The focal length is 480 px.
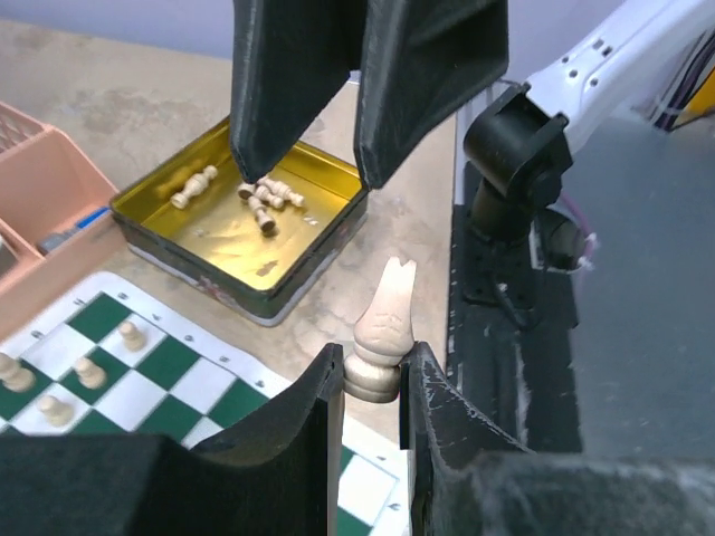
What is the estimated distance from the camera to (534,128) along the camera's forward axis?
382 mm

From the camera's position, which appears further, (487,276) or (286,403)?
(487,276)

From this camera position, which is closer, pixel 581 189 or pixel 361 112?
pixel 361 112

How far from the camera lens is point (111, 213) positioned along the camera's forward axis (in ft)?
1.422

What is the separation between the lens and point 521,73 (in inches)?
26.24

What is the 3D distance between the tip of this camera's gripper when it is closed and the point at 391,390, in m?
0.046

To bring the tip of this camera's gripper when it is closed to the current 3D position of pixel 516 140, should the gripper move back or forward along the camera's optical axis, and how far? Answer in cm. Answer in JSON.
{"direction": "forward", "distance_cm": 23.4}

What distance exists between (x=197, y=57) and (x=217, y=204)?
285mm

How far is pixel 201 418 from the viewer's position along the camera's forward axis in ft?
1.215

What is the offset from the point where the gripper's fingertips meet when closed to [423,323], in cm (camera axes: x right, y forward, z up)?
(5.3, 28.5, -2.4)

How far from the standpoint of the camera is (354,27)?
0.559ft

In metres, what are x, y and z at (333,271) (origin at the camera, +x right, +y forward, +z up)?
(-0.022, 0.463, -0.004)

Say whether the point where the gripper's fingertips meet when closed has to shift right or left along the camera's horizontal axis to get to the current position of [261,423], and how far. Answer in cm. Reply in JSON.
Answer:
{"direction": "left", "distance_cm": 2.4}

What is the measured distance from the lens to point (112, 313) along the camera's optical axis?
42.1cm

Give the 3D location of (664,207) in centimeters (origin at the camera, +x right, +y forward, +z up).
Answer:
(37.0, 54.3, 7.4)

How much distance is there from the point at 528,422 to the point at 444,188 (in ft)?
0.915

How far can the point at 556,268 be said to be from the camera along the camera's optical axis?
47.2cm

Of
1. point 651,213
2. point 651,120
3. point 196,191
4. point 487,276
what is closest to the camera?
point 487,276

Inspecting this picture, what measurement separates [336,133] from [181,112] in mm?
184

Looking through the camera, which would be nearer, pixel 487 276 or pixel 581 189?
pixel 487 276

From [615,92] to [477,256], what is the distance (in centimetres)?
18.8

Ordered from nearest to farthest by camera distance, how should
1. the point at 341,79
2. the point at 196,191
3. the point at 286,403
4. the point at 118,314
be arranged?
the point at 286,403 < the point at 341,79 < the point at 118,314 < the point at 196,191

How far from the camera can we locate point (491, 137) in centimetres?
39.6

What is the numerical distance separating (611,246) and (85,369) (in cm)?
50.0

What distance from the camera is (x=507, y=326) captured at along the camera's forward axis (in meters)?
0.429

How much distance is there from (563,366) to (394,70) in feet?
1.192

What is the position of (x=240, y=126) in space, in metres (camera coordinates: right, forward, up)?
(-0.029, 0.126, 0.036)
